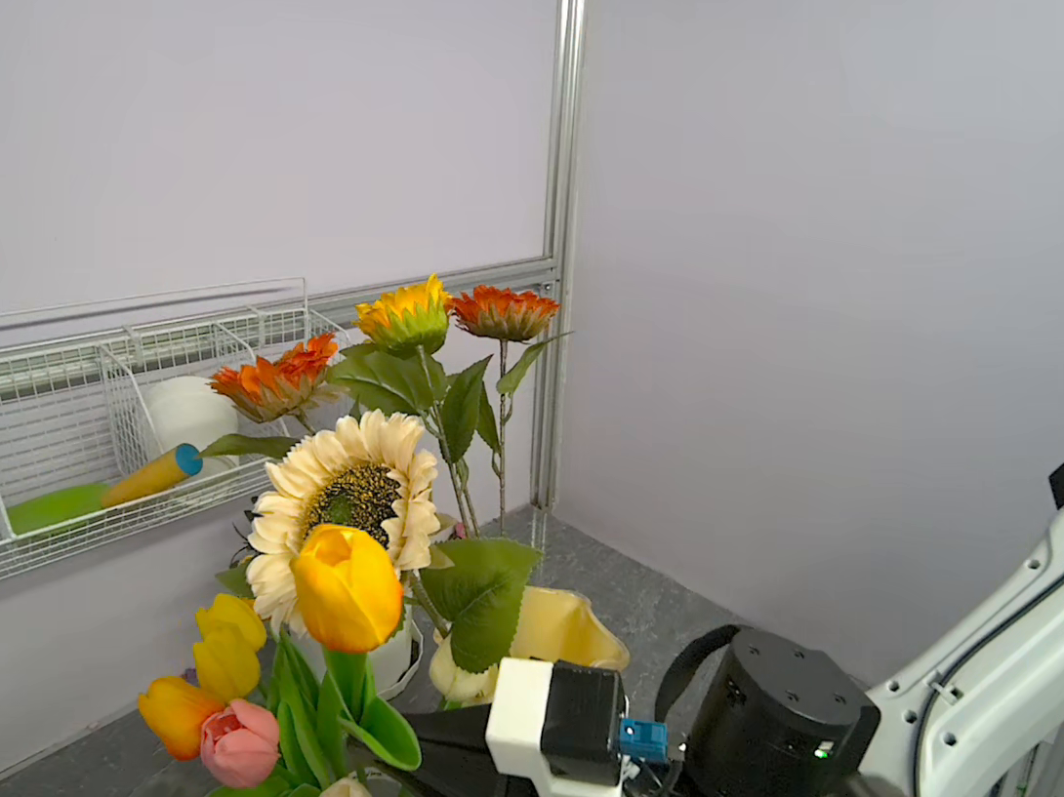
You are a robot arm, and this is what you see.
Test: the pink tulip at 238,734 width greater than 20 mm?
Yes.
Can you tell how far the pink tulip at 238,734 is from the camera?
Somewhere near 331 mm.
